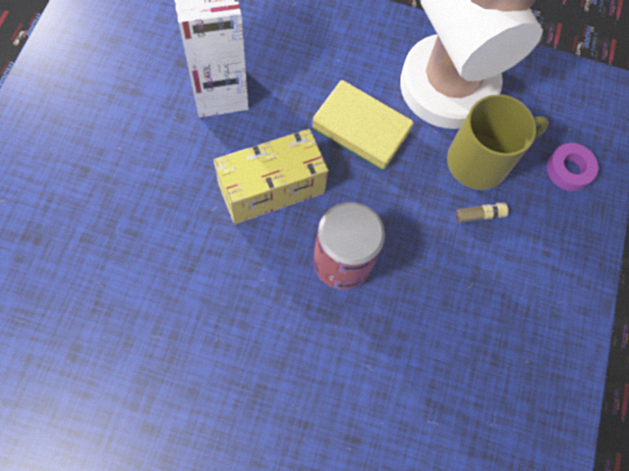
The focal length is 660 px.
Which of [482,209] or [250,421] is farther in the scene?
[482,209]

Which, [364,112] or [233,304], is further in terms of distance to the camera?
[364,112]

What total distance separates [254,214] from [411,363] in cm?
26.9

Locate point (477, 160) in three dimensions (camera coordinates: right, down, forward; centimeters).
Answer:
(20.2, -9.4, 81.2)

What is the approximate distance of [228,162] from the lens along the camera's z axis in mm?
790

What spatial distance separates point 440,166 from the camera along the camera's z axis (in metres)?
0.884

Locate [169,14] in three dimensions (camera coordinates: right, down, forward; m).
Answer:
(-0.207, -0.316, 0.943)

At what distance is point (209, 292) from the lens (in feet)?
2.644

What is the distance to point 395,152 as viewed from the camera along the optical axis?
878 millimetres

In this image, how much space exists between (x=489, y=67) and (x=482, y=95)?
100 mm

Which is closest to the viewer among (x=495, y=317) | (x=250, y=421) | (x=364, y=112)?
(x=250, y=421)

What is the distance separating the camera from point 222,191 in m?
0.837

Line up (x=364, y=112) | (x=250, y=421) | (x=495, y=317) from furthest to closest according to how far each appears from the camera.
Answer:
1. (x=364, y=112)
2. (x=495, y=317)
3. (x=250, y=421)

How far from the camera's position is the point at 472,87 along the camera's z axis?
2.836 feet

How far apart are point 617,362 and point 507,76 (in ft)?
3.080

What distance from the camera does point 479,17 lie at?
2.394 ft

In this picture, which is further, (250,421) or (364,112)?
(364,112)

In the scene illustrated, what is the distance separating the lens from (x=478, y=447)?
2.494ft

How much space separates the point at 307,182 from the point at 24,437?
0.432m

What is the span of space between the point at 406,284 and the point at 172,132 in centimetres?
36.7

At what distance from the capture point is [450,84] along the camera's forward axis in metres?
0.856

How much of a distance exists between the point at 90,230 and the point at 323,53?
40.2cm

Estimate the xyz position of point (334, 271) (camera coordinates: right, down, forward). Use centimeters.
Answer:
(2.3, 4.1, 75.4)
